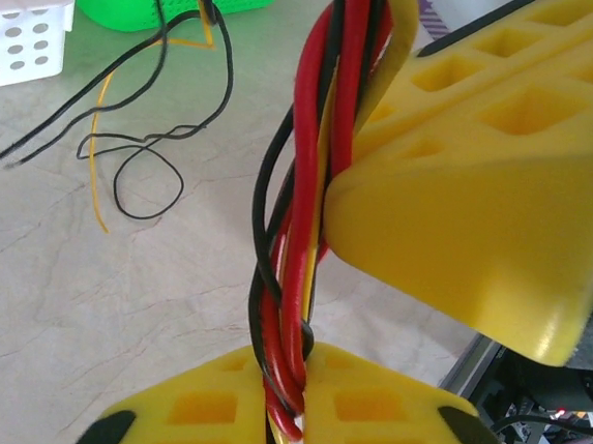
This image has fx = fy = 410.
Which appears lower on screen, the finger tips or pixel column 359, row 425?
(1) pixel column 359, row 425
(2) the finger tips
(1) pixel column 359, row 425
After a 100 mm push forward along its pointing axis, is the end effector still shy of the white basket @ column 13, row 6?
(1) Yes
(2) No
(1) Yes
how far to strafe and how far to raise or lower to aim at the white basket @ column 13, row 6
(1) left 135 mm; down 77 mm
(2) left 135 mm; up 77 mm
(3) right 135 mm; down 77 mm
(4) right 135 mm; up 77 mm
(2) left 135 mm; up 77 mm
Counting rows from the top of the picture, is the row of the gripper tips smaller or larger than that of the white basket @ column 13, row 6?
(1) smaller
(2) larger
(2) larger
